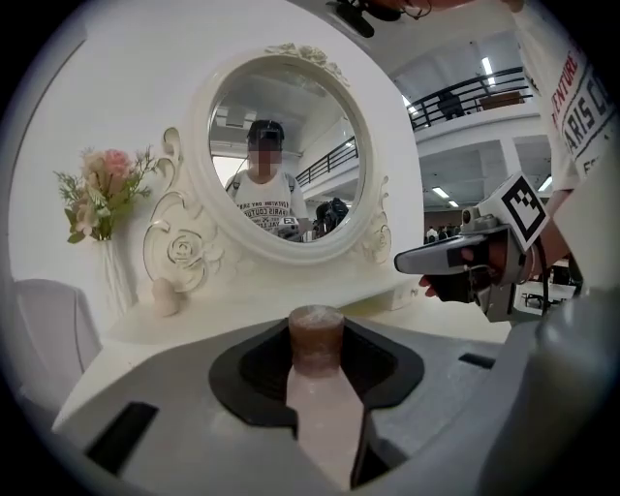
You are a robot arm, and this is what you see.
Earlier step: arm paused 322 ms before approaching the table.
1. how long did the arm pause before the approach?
322 ms
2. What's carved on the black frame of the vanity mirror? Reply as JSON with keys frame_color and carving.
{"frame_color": "white or cream, not black", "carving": "flowers and scrollwork"}
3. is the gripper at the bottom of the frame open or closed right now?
It's closed around a pinkish cylindrical object.
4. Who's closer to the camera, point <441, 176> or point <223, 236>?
Point <223, 236>
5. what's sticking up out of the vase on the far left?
pink and white flowers
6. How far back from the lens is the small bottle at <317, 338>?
0.075 m
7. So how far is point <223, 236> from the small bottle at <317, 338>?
0.249 m
